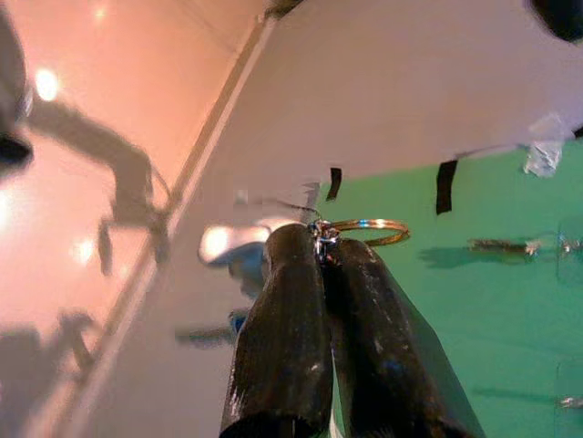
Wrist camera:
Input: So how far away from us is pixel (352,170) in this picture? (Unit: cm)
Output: 47.4 cm.
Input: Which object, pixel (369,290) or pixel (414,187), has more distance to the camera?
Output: Pixel (414,187).
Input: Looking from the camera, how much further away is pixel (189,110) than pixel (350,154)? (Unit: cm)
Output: 45.3 cm.
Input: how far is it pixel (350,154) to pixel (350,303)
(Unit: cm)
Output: 44.3 cm.
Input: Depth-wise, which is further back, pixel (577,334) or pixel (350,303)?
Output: Pixel (577,334).
